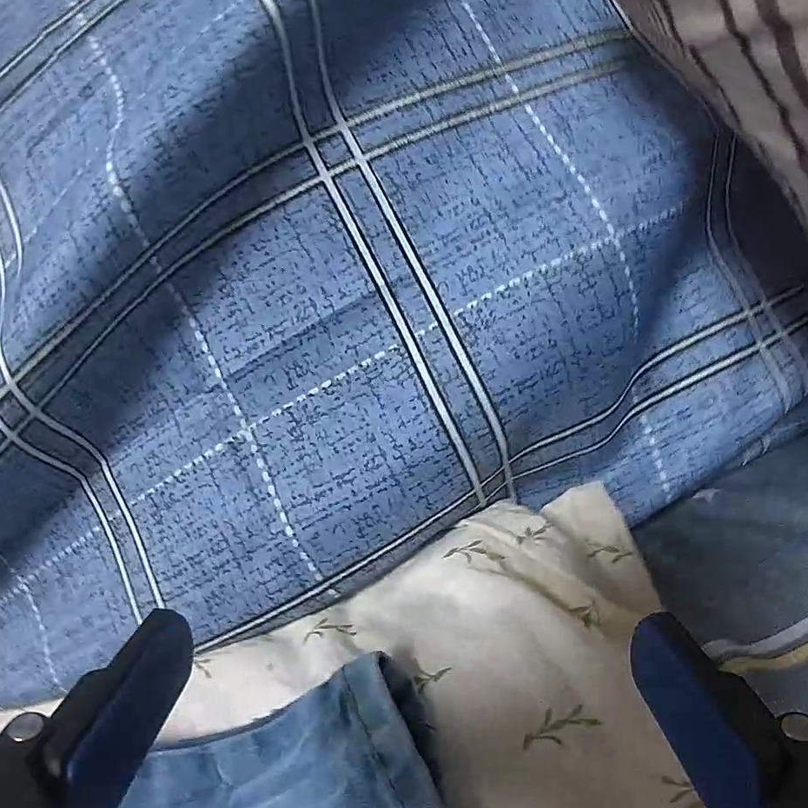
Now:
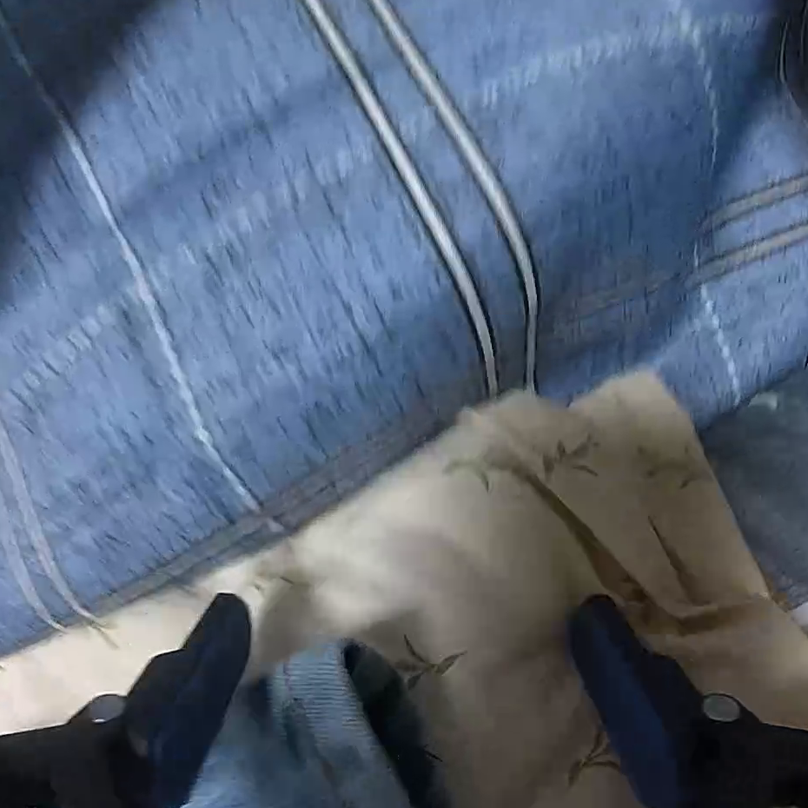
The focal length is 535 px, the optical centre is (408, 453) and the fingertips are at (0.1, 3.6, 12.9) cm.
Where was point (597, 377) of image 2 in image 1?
[562, 489]
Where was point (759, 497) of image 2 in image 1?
[690, 568]
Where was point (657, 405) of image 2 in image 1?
[600, 507]
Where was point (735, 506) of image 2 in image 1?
[658, 576]
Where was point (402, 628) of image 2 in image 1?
[414, 655]
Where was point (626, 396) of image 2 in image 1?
[580, 502]
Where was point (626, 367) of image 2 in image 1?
[584, 481]
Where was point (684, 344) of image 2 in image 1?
[628, 460]
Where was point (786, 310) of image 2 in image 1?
[706, 428]
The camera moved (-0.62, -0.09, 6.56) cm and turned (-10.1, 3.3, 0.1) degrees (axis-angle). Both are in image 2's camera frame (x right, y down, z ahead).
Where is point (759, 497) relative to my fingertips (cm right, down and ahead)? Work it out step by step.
Same point in image 1: (690, 568)
Lens distortion: too large to triangulate
Depth: about 13.8 cm
Right of the camera: about 10.8 cm
Down from the camera: about 1.3 cm
Offset = (right, down, depth) - fingertips = (10.8, 1.3, 13.8) - (0.1, 3.6, 12.9) = (10.7, -2.3, 0.9) cm
Between the fingers? no
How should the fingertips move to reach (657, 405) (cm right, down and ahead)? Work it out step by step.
Same point in image 1: (600, 507)
Lens distortion: too large to triangulate
Depth: about 13.6 cm
Right of the camera: about 6.9 cm
Down from the camera: about -1.3 cm
Offset = (right, down, depth) - fingertips = (6.9, -1.3, 13.6) - (0.1, 3.6, 12.9) = (6.8, -4.9, 0.7) cm
Between the fingers? no
